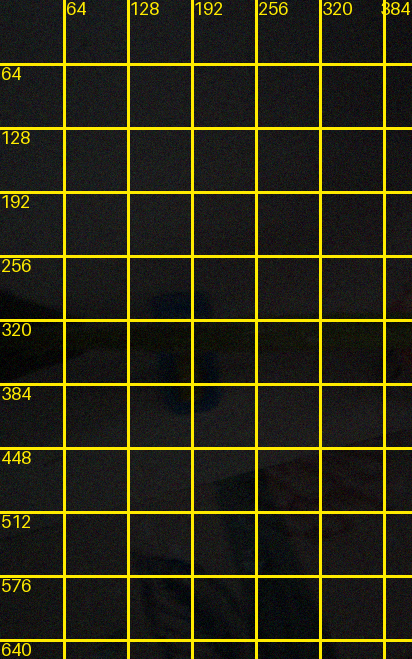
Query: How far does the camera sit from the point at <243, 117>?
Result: Roughly 18.5 centimetres.
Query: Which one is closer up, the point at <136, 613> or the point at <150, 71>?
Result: The point at <150, 71>.
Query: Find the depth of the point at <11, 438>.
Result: Roughly 28.9 centimetres.
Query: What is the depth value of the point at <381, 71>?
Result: Roughly 18.5 centimetres.
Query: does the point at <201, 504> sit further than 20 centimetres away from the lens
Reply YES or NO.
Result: YES.
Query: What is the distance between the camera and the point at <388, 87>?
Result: Roughly 19.1 centimetres.
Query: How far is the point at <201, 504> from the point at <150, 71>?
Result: Roughly 53.2 centimetres.
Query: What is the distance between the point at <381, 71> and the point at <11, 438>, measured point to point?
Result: Roughly 47.3 centimetres.
